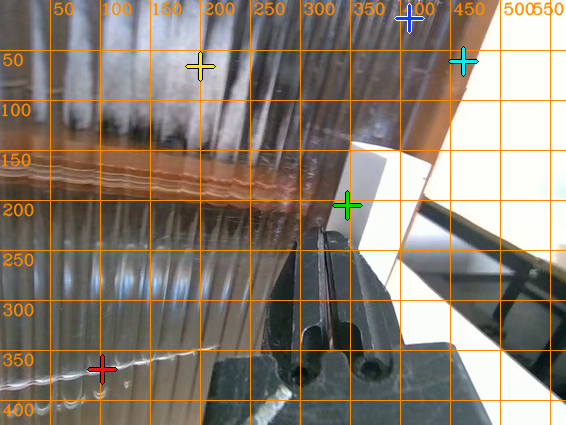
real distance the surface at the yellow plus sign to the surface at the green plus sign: 2.5in
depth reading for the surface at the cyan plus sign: 5.2in
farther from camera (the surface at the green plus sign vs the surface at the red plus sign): The surface at the red plus sign
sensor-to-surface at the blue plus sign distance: 4.8in
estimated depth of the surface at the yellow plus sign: 4.1in
